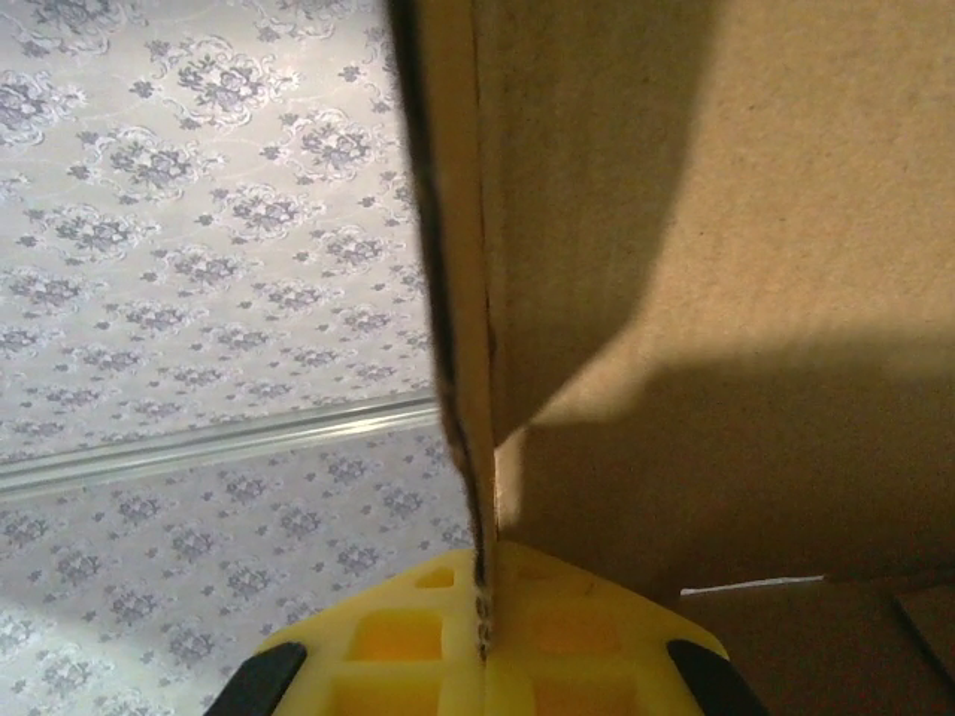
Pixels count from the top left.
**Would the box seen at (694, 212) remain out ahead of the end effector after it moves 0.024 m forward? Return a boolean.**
False

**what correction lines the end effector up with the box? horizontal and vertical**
0.028 m right, then 0.056 m up.

